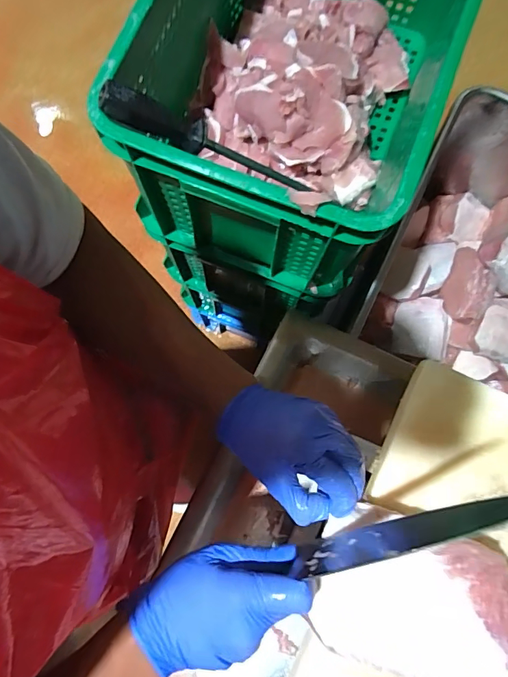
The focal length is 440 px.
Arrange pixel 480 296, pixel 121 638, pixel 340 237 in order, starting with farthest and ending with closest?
pixel 480 296 → pixel 340 237 → pixel 121 638

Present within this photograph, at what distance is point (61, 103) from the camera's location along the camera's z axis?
5.454ft

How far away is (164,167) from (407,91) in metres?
0.483

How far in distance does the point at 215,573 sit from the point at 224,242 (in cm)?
48.6

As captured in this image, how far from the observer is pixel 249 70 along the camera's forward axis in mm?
659

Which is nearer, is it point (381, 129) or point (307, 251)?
point (307, 251)

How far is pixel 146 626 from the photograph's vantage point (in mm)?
310

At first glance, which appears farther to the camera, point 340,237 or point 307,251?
point 307,251

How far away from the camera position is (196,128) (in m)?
0.497

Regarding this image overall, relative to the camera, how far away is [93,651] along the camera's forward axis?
309mm

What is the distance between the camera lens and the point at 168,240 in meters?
0.715

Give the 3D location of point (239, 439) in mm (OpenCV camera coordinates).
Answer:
(-14, 83, 361)

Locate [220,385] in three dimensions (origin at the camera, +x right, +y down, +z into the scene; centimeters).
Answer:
(-3.1, 4.1, 38.8)

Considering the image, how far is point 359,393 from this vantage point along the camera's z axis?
0.588 m

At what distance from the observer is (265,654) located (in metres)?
0.531

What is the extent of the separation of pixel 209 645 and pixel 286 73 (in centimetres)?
70.7

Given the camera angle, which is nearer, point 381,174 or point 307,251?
point 307,251

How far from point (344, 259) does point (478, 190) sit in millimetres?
753

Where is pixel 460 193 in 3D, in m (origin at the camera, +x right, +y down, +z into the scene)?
(0.510, -0.367, 1.120)

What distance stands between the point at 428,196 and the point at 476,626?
110.9cm

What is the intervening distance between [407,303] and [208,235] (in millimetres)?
589

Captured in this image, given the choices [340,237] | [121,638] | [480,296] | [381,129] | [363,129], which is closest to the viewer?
[121,638]

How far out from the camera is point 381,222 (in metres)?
0.442
